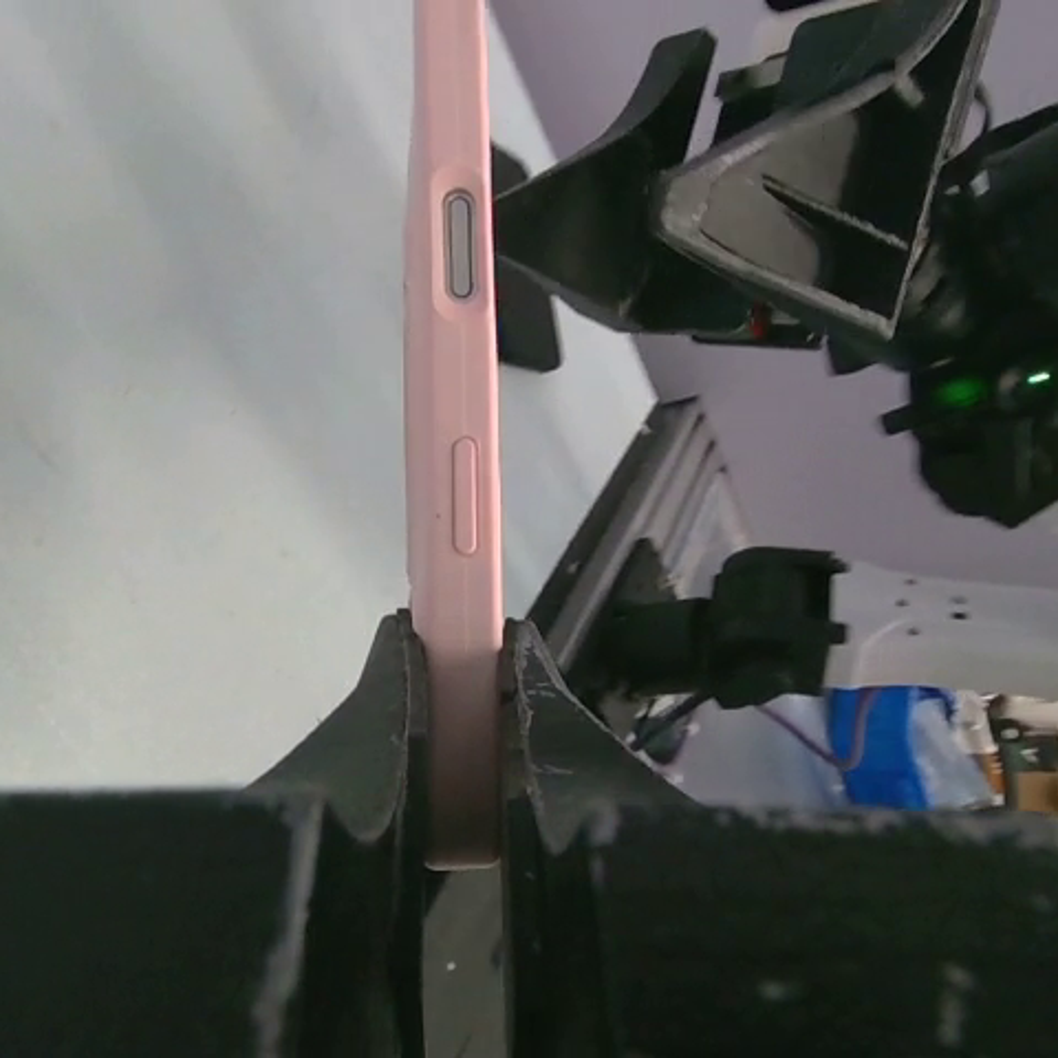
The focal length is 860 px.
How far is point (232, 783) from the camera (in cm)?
33.4
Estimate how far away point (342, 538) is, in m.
0.407
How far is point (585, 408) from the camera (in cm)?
63.9
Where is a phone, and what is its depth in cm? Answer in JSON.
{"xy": [450, 276], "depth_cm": 13.6}
